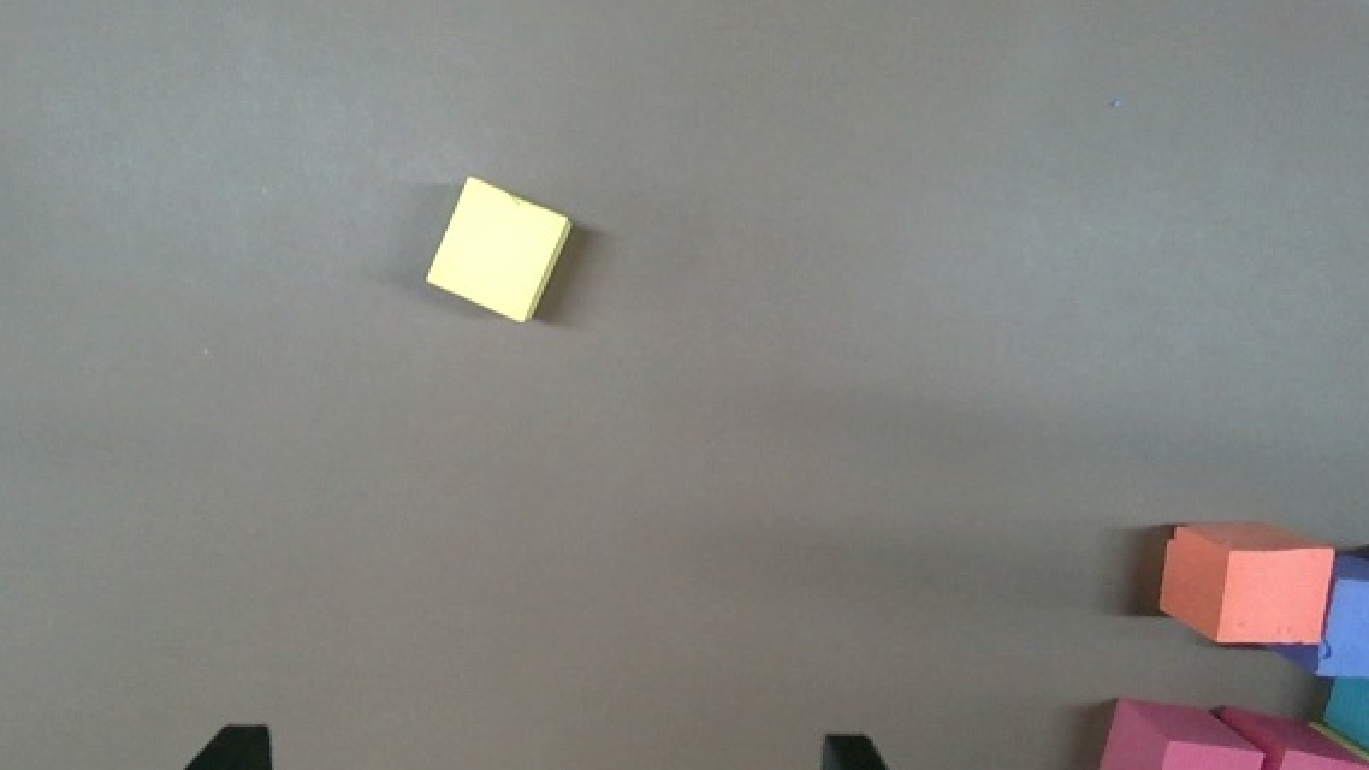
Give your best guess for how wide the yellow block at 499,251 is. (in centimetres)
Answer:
About 6.1cm.
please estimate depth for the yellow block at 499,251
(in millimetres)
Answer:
About 517mm.
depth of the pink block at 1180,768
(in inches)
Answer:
About 22.5in.
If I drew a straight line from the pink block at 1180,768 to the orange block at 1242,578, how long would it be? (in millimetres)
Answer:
About 126mm.
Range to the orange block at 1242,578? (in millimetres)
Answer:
About 544mm.
